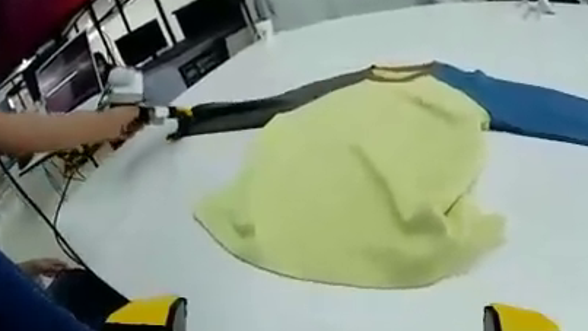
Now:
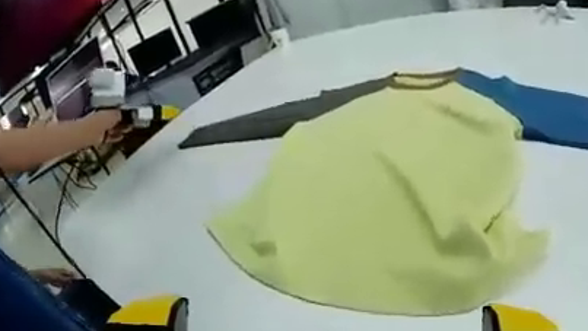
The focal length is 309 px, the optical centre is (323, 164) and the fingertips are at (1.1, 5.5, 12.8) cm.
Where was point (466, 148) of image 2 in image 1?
[434, 138]
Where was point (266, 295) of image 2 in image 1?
[246, 272]
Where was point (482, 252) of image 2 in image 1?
[440, 232]
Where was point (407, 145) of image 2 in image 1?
[380, 135]
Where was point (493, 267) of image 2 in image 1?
[451, 246]
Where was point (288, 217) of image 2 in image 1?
[267, 202]
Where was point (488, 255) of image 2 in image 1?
[445, 235]
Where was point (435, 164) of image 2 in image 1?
[404, 152]
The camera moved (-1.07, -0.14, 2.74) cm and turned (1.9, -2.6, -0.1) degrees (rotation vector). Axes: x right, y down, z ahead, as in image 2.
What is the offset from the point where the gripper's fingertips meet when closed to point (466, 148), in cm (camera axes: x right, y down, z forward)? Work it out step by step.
In image 1: (434, 138)
Lens distortion: too large to triangulate
Estimated depth ~ 31.6 cm
Right of the camera ~ 15.7 cm
Down from the camera ~ -1.9 cm
Offset = (right, down, depth) - fingertips = (15.7, -1.9, 31.6) - (1.1, 5.5, 12.8) = (14.6, -7.4, 18.8) cm
Between the fingers? no
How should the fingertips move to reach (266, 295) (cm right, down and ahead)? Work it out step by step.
In image 1: (246, 272)
Lens distortion: too large to triangulate
Estimated depth ~ 25.2 cm
Right of the camera ~ -5.1 cm
Down from the camera ~ 11.5 cm
Offset = (right, down, depth) - fingertips = (-5.1, 11.5, 25.2) - (1.1, 5.5, 12.8) = (-6.2, 6.0, 12.4) cm
Between the fingers? no
